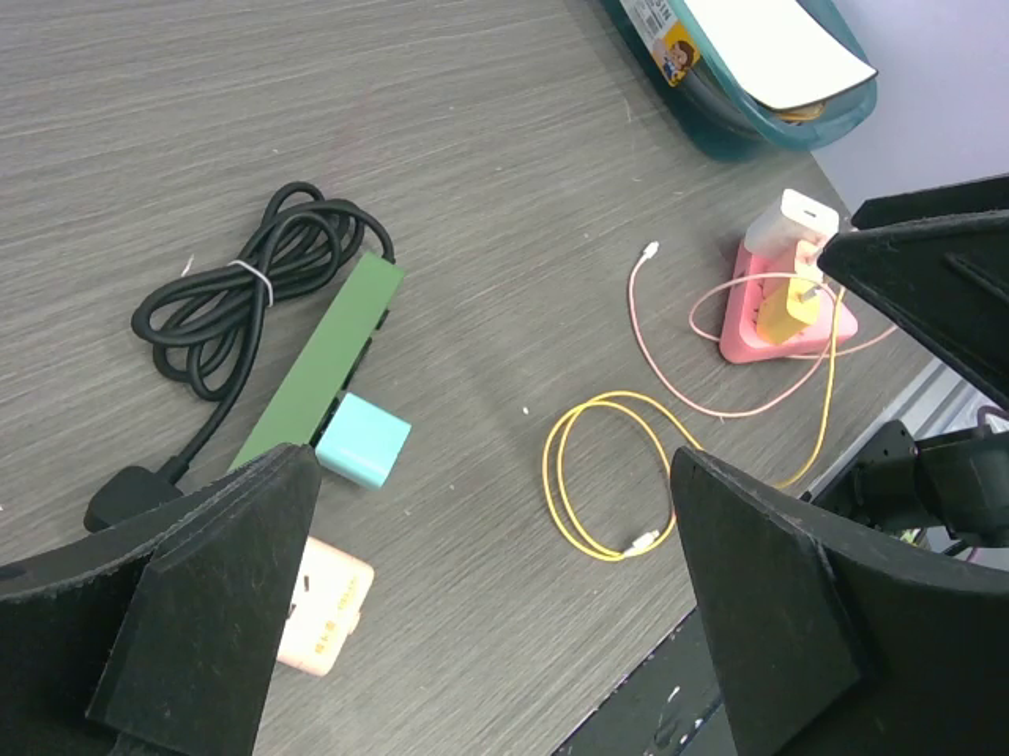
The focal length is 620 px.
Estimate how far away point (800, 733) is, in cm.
8.8
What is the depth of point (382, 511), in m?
0.383
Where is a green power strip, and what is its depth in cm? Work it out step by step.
Location: (303, 402)
Opposite edges: (298, 358), (344, 386)
Apparent span = √((344 − 298)² + (386 − 358)²) = 54 px
Real span ≈ 2.9 cm
Depth = focal length × real span ÷ apparent span = 620 × 2.9 ÷ 54 = 33.3 cm
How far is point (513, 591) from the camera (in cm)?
40.1
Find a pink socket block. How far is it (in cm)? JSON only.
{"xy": [741, 345], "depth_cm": 52.6}
